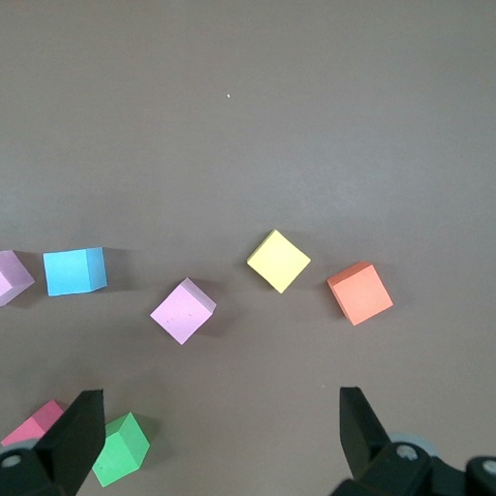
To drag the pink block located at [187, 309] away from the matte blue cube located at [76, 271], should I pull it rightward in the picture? yes
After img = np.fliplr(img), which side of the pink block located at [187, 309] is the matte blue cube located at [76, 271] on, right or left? right
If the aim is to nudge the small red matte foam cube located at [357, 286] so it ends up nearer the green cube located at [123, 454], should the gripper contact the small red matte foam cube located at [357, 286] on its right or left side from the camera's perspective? right
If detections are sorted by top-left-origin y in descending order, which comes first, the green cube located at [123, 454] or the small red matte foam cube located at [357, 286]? the green cube
